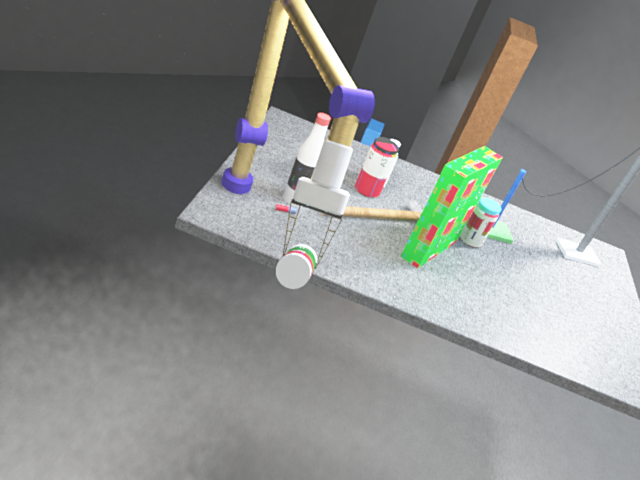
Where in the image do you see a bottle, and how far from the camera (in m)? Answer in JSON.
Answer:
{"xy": [296, 266], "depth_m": 1.113}

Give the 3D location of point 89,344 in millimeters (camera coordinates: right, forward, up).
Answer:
(-738, 2161, -334)

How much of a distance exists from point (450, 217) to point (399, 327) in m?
1.258

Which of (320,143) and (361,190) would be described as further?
(361,190)

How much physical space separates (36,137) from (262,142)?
1855 mm

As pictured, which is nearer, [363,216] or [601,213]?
[363,216]

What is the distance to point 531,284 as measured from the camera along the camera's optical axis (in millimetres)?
1691

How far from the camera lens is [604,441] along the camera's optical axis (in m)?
2.577

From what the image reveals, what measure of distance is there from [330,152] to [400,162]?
0.899 m

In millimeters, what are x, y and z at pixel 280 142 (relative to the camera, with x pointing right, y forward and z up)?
(-109, 1870, 270)

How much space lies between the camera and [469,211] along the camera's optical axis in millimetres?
1653

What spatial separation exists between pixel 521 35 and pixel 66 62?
2.304m

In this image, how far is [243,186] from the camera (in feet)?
5.181

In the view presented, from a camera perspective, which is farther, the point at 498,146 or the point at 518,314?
the point at 498,146

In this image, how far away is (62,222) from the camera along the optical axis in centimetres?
258.9

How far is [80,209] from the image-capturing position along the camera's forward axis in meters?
2.686

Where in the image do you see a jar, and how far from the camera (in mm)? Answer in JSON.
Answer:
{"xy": [376, 167], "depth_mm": 1725}

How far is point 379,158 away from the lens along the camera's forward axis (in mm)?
1711

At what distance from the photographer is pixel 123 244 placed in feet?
8.531
